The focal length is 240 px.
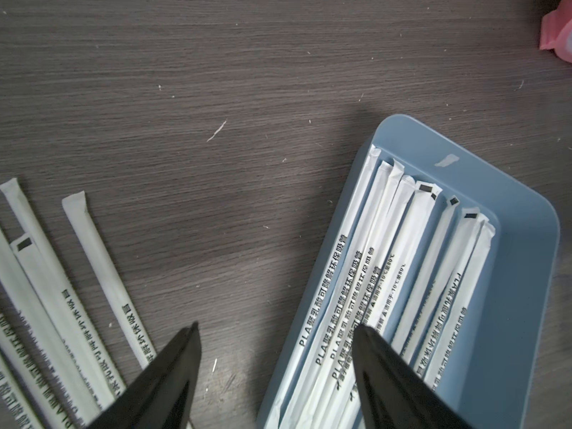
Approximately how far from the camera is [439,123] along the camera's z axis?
0.826 ft

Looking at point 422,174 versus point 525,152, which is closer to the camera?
point 422,174

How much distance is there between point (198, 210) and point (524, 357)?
0.917 ft

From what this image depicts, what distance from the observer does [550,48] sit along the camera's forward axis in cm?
29.3

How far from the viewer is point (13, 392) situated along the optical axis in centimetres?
14.7

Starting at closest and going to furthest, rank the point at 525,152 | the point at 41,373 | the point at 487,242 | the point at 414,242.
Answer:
the point at 41,373 < the point at 414,242 < the point at 487,242 < the point at 525,152

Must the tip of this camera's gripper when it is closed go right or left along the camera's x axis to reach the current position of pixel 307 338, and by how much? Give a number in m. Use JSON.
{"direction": "right", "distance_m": 0.022}

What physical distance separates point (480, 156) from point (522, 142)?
0.060m

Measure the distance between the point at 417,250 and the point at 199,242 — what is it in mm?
192

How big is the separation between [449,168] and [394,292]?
0.114 meters

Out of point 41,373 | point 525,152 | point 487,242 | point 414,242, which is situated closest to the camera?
point 41,373

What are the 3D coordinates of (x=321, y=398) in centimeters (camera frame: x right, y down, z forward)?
(2.6, 13.0, 18.8)

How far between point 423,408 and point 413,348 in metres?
0.192

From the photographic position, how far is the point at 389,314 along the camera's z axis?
0.695ft

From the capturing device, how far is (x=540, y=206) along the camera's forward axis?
0.220m

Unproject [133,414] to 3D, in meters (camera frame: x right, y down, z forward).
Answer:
(-0.040, 0.048, 0.060)

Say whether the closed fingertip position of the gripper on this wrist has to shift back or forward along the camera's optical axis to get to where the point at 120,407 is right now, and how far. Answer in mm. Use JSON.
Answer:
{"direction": "back", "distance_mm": 35}

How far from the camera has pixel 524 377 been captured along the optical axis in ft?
0.658

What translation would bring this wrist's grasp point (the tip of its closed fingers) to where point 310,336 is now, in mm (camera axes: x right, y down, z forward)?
(24, 38, 89)

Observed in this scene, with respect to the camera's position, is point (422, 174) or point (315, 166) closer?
point (315, 166)

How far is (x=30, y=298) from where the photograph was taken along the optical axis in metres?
0.152

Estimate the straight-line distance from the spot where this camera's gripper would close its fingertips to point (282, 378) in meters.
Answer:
0.097

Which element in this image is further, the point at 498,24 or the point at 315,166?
the point at 498,24

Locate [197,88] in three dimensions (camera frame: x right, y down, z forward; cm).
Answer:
(-7.5, -9.9, 19.4)

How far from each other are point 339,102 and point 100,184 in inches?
8.30

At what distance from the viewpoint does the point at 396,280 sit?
0.214 meters

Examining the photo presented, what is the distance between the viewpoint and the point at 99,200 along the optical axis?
0.553ft
